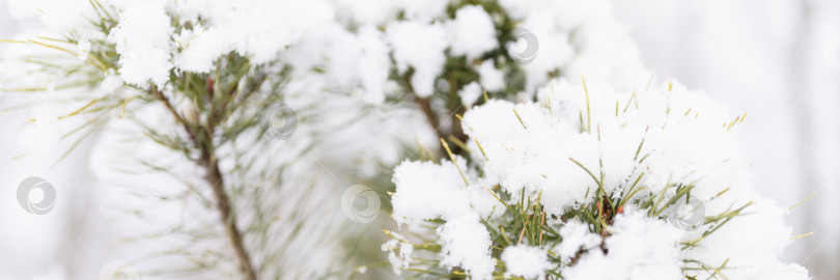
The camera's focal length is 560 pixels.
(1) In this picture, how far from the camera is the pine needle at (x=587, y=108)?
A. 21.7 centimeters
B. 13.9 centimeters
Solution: A
